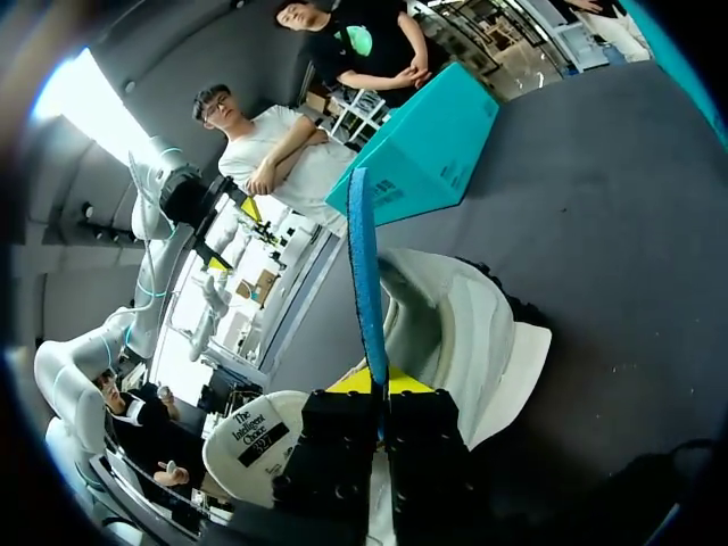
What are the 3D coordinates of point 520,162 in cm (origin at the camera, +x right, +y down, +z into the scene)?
(18.1, -15.4, 24.7)

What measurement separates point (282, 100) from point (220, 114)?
4.36 metres

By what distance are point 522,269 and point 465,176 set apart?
0.667ft

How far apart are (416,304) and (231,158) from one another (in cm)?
106.8

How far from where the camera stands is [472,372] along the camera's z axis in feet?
0.35

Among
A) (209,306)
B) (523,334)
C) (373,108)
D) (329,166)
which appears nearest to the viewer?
(523,334)

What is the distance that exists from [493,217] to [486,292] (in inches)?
6.49

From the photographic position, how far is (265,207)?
399.3 cm

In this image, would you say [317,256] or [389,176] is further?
[317,256]

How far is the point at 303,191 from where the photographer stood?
90.6 cm

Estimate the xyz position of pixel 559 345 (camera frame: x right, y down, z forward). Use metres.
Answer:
(0.122, 0.045, 0.127)

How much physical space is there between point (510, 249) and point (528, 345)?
115 millimetres

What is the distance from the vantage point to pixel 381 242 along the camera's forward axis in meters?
0.49

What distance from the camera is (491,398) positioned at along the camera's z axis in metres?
0.12

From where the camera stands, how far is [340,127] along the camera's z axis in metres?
4.11

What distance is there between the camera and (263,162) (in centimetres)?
76.5

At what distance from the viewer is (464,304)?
0.12 meters

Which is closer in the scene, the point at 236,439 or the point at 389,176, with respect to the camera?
the point at 236,439

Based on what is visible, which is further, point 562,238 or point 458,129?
point 458,129

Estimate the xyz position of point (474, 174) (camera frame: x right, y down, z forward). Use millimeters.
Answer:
(144, -164, 326)

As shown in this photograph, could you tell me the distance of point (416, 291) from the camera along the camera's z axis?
0.12 metres

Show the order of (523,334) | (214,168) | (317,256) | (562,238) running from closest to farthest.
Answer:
(523,334) < (562,238) < (317,256) < (214,168)

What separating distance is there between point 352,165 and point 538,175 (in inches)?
20.02
